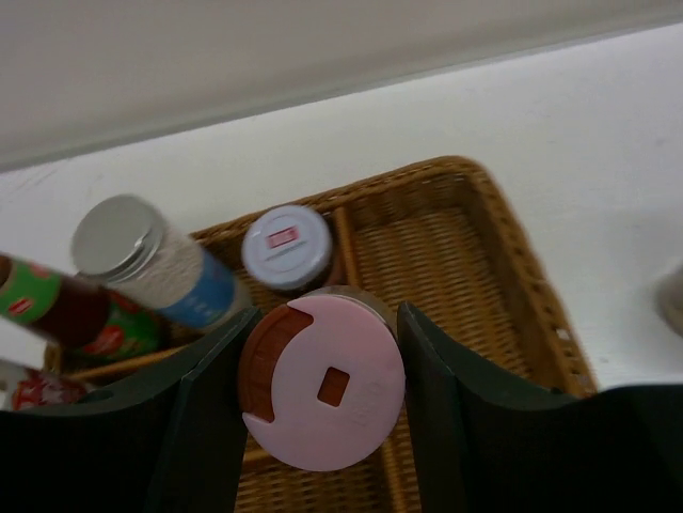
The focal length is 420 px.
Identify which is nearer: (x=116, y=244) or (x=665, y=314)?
(x=116, y=244)

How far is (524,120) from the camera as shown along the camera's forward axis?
41.1 centimetres

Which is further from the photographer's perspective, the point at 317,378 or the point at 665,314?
the point at 665,314

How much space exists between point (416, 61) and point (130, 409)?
509 millimetres

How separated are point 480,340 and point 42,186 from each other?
575 mm

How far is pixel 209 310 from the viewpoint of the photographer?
326 mm

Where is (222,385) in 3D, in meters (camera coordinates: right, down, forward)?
(-0.030, 0.031, 0.103)

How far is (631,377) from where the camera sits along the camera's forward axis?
0.295m

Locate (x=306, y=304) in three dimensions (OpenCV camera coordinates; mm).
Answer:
(-10, 12, 114)

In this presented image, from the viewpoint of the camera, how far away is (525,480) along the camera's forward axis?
2.13 inches

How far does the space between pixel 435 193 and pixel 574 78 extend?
0.208 metres

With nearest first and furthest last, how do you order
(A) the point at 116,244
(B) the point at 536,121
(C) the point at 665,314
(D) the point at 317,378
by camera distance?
1. (D) the point at 317,378
2. (A) the point at 116,244
3. (C) the point at 665,314
4. (B) the point at 536,121

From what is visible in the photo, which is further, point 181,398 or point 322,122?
point 322,122

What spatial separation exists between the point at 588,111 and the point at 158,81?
1.568ft

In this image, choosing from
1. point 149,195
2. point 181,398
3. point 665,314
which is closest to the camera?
point 181,398

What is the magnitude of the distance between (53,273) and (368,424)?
0.271 meters

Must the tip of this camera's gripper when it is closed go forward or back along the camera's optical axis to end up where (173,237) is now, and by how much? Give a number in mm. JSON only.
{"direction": "forward", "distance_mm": 129}

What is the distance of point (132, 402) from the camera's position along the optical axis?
0.222ft

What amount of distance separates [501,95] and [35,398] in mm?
464

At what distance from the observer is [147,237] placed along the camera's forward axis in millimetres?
255

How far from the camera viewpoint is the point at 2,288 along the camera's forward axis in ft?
0.823

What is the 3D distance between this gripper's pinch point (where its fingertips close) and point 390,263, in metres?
0.225

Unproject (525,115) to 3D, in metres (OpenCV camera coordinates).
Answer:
(0.181, -0.143, 0.413)

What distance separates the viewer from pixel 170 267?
27.5 cm

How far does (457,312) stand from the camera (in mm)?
338

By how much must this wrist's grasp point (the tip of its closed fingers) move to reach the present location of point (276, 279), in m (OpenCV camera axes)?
(-0.040, -0.006, 0.133)

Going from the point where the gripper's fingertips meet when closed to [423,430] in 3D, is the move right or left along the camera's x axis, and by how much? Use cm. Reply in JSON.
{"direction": "right", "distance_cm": 2.6}
